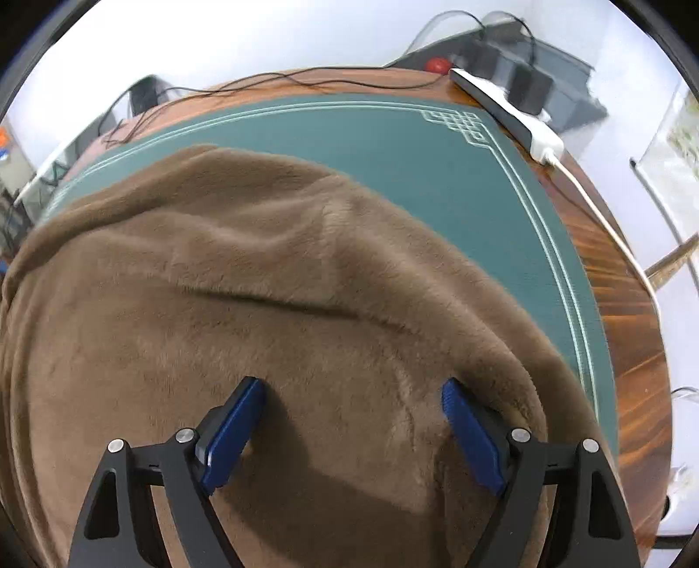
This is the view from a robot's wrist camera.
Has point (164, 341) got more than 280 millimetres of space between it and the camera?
No.
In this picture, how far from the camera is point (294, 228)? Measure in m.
Approx. 0.127 metres.
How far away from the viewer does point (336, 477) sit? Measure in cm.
Approx. 9.7 centimetres.
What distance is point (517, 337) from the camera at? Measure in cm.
Approx. 10.5 centimetres.
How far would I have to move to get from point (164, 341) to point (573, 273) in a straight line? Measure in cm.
Approx. 26.8 centimetres.
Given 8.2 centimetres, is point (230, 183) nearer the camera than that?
No.
